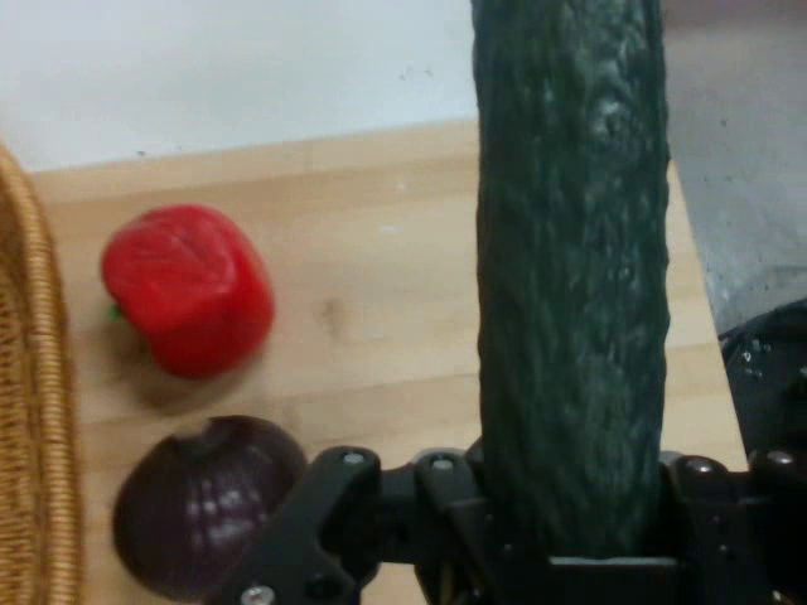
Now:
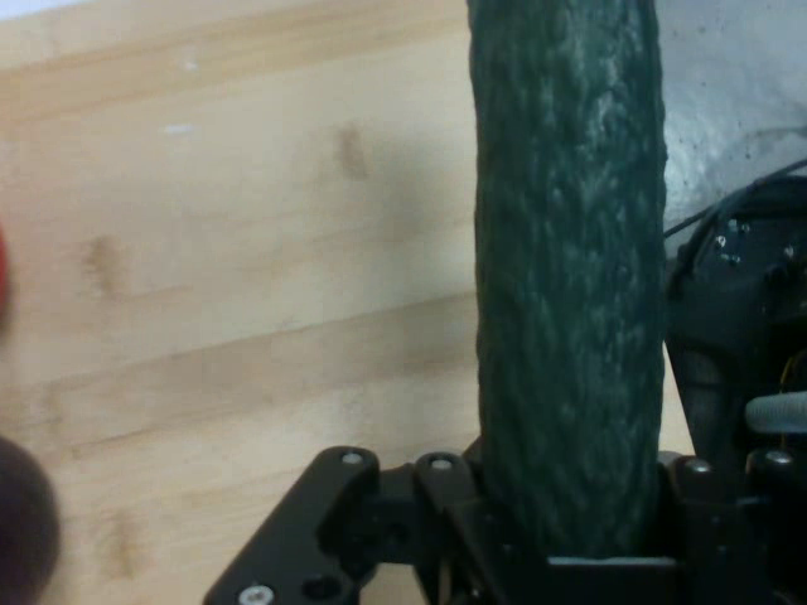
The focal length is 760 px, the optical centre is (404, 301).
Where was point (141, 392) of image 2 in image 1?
[355, 409]
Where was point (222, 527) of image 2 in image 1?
hidden
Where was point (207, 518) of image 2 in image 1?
hidden
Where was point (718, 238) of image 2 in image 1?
[744, 354]
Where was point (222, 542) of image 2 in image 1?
hidden
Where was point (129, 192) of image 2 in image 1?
[354, 269]
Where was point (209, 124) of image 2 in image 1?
[412, 227]
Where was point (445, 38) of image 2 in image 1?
hidden
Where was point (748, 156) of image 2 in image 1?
[767, 288]
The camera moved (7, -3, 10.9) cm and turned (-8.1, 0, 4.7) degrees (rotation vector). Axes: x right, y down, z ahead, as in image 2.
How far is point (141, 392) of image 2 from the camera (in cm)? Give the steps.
Same point in image 1: (355, 409)
Lens distortion: small
With the camera's turn undone = (355, 409) rotated by (8.1, 0, -4.7) degrees = (360, 305)
Disparity in x = 360 - 141 = 219 px
Pixels from centre = 360 - 404 = -44 px
Depth = (focal length × move right - pixels from centre × move ahead) / disparity = (760 × 7 - (-44) × 10.9) / 219 = (5320 - (-479.6)) / 219 = 5799.6 / 219 = 26.5 cm
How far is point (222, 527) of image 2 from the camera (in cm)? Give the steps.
Same point in image 1: hidden, so can't triangulate
Estimated depth ≈ 26.0 cm
